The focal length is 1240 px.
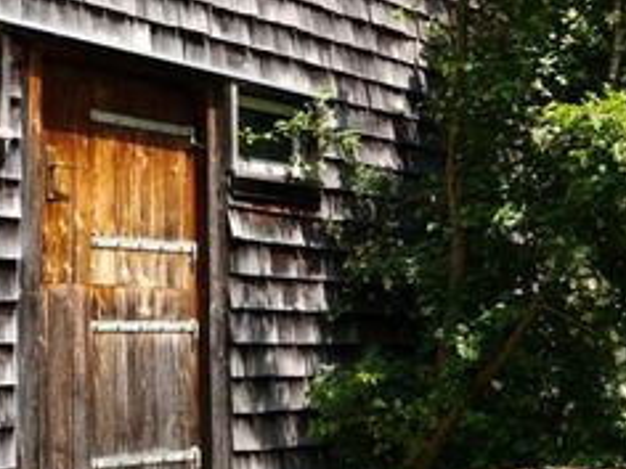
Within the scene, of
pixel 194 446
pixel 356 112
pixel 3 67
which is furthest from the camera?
pixel 356 112

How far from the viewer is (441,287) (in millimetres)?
6822

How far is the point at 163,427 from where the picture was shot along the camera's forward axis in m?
5.89

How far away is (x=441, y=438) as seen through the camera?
6357mm

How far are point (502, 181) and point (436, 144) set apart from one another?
0.96 metres

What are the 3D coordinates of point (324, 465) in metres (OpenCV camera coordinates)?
(0.06, 1.24, 6.79)

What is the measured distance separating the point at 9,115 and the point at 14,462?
1.43 meters

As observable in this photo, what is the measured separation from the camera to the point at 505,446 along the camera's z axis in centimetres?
634

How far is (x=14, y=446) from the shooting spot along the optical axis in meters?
5.09

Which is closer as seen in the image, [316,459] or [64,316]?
[64,316]

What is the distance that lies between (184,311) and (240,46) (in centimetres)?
140

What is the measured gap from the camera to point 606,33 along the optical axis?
7241 millimetres

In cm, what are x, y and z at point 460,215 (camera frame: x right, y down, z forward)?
(80, -10, 673)

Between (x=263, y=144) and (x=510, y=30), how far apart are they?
1710 mm

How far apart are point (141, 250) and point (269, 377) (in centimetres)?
105

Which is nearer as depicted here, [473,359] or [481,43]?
[473,359]

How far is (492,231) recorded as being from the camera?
22.2 ft

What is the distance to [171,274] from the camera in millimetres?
6017

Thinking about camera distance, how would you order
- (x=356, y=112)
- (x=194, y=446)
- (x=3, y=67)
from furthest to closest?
(x=356, y=112) > (x=194, y=446) > (x=3, y=67)

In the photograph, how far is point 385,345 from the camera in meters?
7.35

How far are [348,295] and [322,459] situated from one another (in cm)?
92

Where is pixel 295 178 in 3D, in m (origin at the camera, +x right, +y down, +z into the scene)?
(-0.09, -0.30, 6.70)

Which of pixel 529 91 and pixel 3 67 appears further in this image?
pixel 529 91
